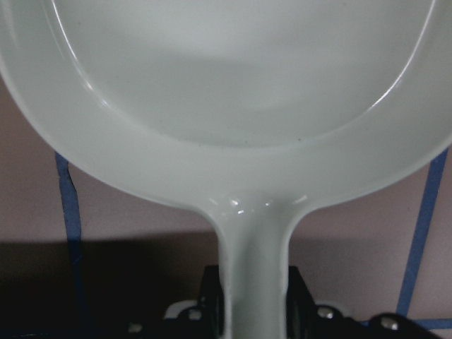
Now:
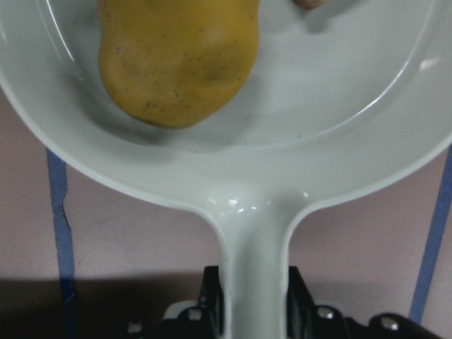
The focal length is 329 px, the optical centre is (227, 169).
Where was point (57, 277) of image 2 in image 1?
[65, 238]
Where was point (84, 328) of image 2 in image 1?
[93, 288]
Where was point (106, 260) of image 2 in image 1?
[112, 222]
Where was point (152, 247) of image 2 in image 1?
[156, 207]
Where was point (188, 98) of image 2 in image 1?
moved
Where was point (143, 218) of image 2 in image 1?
hidden
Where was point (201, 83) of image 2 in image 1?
moved
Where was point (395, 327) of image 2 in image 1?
on the gripper
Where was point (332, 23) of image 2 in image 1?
out of view
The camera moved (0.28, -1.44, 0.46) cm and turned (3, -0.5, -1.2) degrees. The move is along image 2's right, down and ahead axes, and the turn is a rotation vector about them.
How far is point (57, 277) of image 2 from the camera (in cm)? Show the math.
In image 1: (65, 238)
Lens distortion: small
With the camera's turn undone = (65, 238) rotated by (-3, 0.5, 1.2) degrees = (65, 252)
Parallax in y = 252 − 277 = -25 px
Pixels from centre = 252 − 169 = 83 px
Depth = (focal length × move down − pixels from centre × move ahead) ÷ parallax = (329 × (-1.44) − 83 × 0.46) ÷ (-25) = (-473.76 − 38.18) ÷ (-25) = -511.94 ÷ (-25) = 20.5 cm
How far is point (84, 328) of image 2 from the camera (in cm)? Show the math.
In image 1: (93, 288)
Lens distortion: small
With the camera's turn undone = (93, 288) rotated by (-3, 0.5, 1.2) degrees = (91, 305)
Parallax in y = 305 − 328 = -23 px
Pixels from centre = 305 − 169 = 136 px
Depth = (focal length × move down − pixels from centre × move ahead) ÷ parallax = (329 × (-1.44) − 136 × 0.46) ÷ (-23) = (-473.76 − 62.56) ÷ (-23) = -536.32 ÷ (-23) = 23.3 cm
